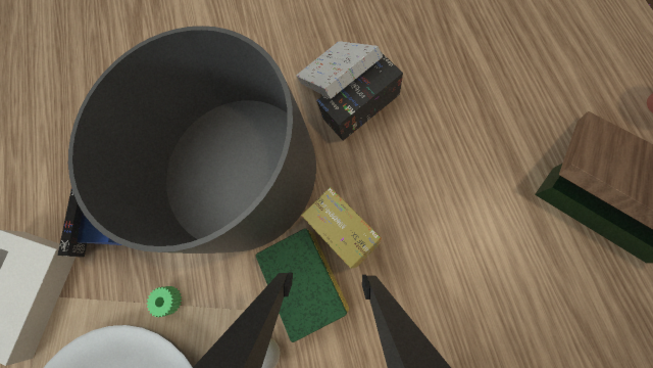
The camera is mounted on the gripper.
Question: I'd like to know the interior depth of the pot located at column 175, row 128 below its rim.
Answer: 13.6 centimeters

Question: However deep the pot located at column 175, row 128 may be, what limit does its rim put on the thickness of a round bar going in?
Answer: 21.5 centimeters

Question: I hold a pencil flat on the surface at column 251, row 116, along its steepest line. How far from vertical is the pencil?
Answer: 90°

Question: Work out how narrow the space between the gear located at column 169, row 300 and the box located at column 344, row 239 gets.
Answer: 19.5 centimeters

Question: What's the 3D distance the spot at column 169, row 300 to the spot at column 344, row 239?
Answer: 24.2 centimeters

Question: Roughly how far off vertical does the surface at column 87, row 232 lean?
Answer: 90°

